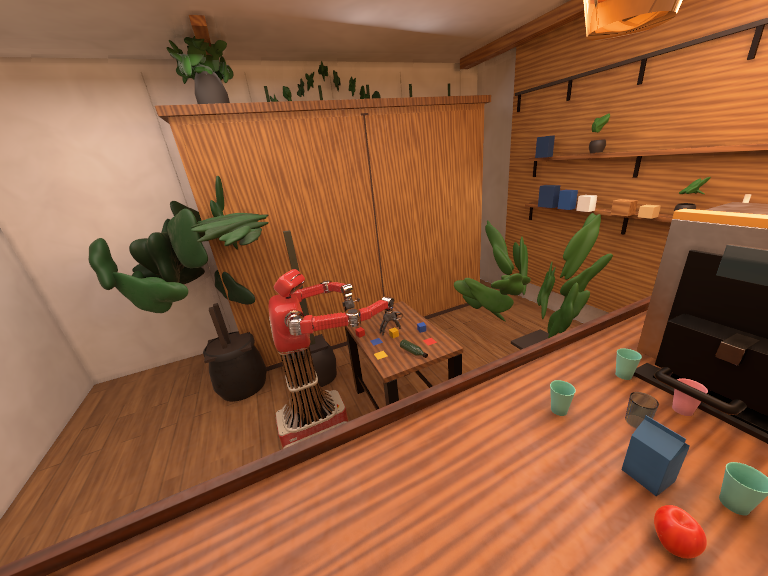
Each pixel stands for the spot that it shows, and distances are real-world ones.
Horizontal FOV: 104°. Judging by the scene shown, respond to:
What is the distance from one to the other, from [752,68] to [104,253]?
4.733 meters

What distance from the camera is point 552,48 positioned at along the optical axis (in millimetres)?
2991

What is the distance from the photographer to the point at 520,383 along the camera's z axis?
1.244m

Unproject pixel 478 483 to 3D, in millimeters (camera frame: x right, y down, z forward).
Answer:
(278, 576, 889)

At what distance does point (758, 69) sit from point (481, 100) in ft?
6.672

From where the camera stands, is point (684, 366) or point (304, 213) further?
point (304, 213)

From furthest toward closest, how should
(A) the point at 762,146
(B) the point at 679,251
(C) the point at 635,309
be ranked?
(A) the point at 762,146, (C) the point at 635,309, (B) the point at 679,251

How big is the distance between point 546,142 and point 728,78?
4.083ft

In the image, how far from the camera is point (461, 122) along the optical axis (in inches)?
131.87

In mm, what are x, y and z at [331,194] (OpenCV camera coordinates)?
(-526, -937, 3025)

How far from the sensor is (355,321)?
1.929 metres

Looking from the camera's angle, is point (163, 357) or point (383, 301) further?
point (163, 357)

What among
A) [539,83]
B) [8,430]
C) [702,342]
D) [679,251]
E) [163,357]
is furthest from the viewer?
[163,357]

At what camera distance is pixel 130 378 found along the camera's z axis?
11.474 ft

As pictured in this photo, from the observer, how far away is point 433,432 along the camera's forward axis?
106.8 cm

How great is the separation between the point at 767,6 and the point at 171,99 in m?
4.525

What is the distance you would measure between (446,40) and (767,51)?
94.96 inches

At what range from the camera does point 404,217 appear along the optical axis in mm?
3437

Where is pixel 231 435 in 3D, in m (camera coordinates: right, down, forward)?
(-1.304, 1.261, 2.581)

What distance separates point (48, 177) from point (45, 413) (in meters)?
2.143

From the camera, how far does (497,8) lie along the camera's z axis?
2.540 meters

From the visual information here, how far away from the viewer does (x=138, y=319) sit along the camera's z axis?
11.259 feet

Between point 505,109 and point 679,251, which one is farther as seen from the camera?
point 505,109
